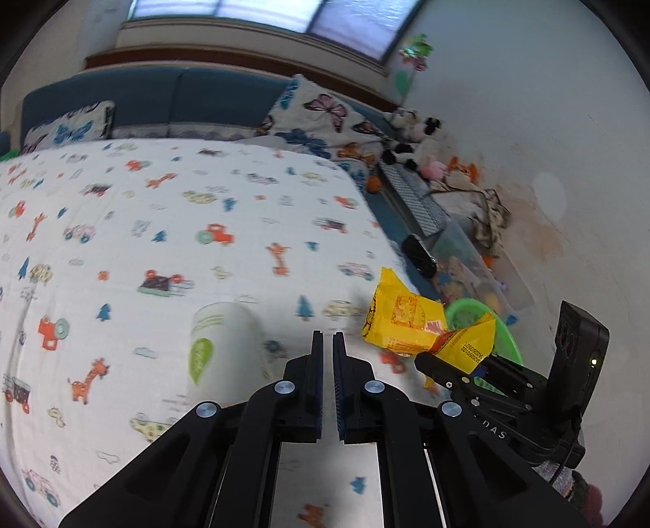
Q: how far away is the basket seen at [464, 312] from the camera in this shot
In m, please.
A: 0.413 meters.
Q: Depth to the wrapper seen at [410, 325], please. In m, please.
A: 0.192 meters.
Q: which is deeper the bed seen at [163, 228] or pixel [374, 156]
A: Pixel [374, 156].
